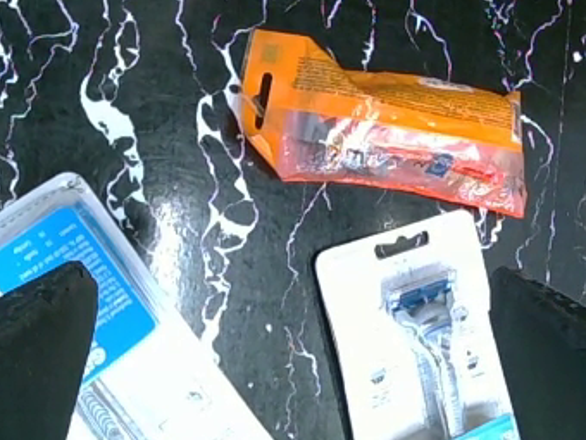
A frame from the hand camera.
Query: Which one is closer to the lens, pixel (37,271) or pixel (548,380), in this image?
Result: Pixel (548,380).
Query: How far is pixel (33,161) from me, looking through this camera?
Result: 30.1 centimetres.
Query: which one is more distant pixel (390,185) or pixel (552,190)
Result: Pixel (552,190).
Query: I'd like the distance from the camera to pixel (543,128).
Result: 40.9 centimetres.
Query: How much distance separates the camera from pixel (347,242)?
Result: 36.1 centimetres.
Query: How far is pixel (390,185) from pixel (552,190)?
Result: 12.4 centimetres.
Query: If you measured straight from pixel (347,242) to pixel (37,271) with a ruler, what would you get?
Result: 15.7 centimetres.
